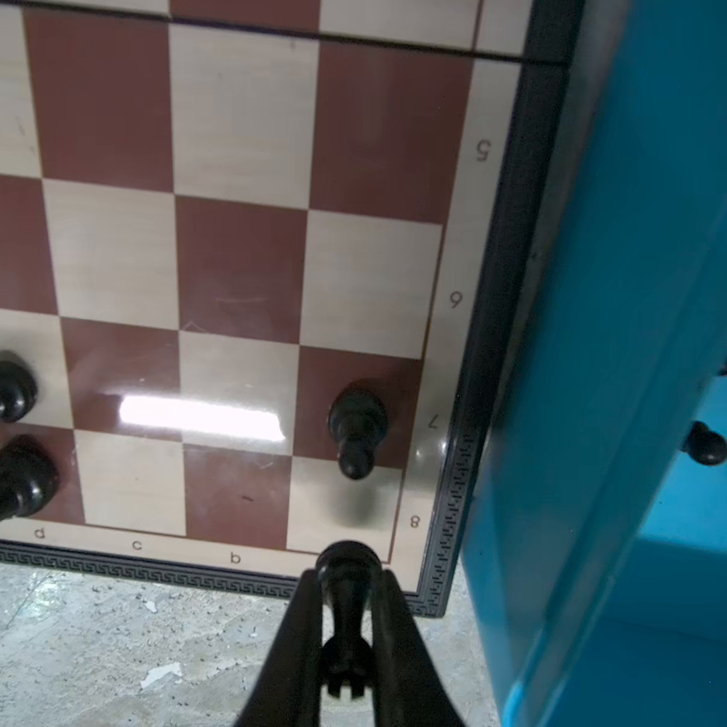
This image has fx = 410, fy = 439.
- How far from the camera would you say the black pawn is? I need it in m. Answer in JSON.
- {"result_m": 0.100}
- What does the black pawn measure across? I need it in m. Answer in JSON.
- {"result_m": 0.015}
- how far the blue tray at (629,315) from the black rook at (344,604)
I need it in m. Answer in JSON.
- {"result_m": 0.079}
